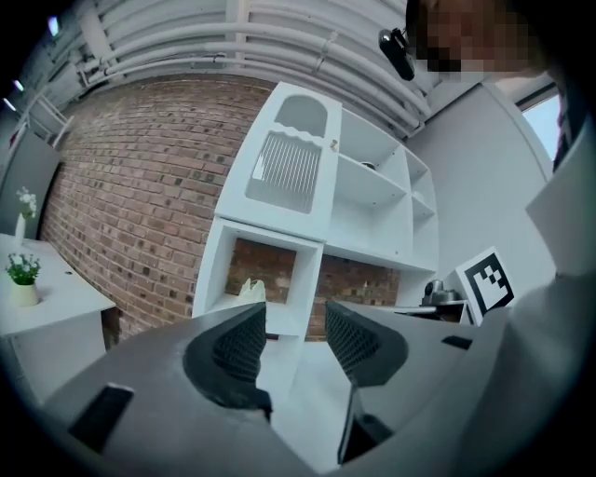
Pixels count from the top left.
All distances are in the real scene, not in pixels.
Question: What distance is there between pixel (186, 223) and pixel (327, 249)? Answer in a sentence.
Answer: The segment joining pixel (186, 223) and pixel (327, 249) has a length of 640 mm.

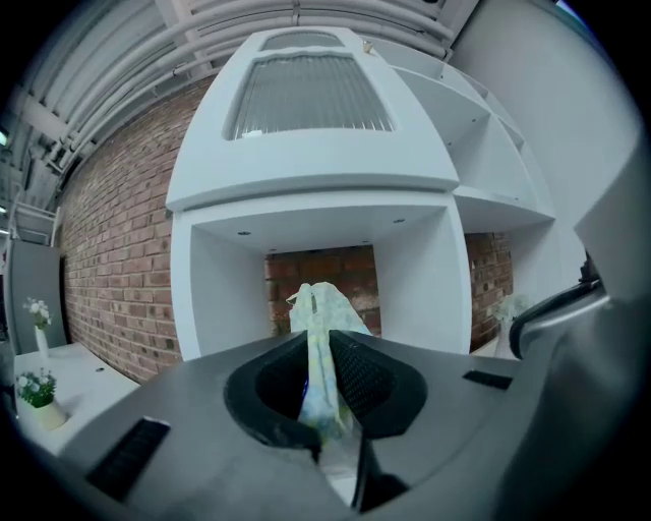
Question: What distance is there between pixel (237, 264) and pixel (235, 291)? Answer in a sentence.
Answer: The segment joining pixel (237, 264) and pixel (235, 291) has a length of 40 mm.

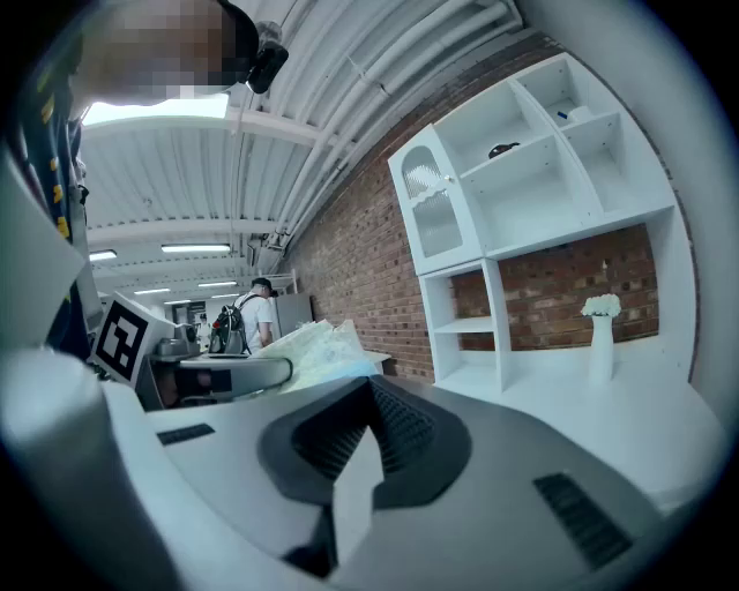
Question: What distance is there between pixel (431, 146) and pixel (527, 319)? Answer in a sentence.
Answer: The segment joining pixel (431, 146) and pixel (527, 319) has a length of 913 mm.

